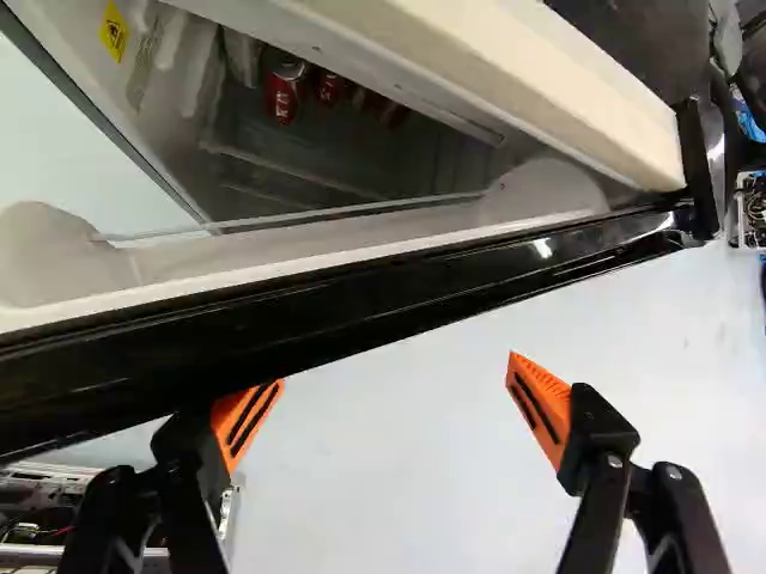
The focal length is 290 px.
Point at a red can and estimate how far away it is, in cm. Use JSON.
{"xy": [285, 72], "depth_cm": 37.5}
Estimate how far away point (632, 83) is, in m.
0.174
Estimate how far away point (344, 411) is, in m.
0.918
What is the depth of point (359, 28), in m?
0.121
